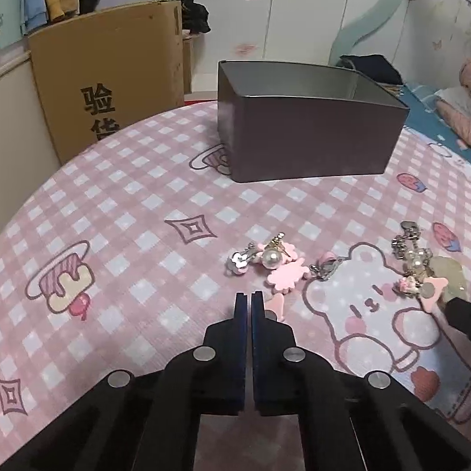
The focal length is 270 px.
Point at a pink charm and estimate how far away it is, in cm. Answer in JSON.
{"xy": [283, 280], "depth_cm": 14.3}
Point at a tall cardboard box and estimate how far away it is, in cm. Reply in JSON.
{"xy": [108, 68], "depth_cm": 59.1}
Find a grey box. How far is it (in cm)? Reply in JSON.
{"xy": [288, 120], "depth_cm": 16.7}
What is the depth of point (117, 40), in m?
0.531
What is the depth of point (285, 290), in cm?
14.1
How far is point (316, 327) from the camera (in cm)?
13.2
